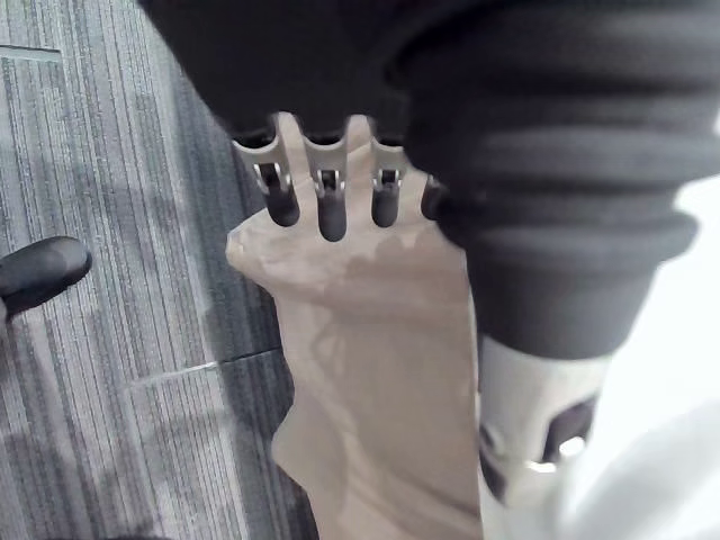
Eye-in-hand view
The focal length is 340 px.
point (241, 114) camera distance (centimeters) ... 8
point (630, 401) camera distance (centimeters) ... 11
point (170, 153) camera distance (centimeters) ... 54
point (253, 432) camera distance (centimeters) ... 59
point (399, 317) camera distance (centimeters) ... 20
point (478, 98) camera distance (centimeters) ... 5
